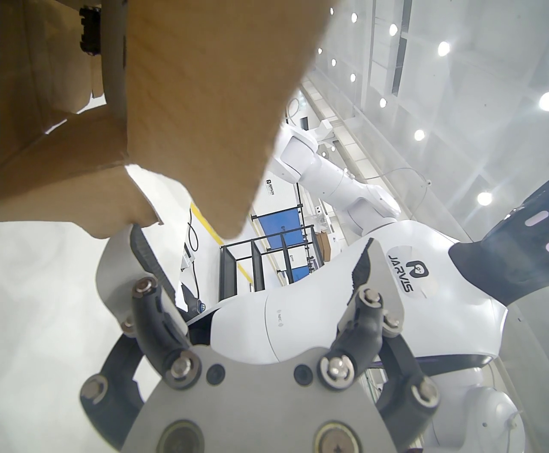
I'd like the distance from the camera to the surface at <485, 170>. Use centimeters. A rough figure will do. 282cm
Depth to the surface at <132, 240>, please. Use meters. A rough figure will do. 0.09m
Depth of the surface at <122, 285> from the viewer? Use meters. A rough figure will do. 0.08m
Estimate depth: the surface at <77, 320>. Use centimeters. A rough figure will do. 23cm
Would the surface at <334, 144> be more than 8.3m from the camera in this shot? no
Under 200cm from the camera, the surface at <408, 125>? no
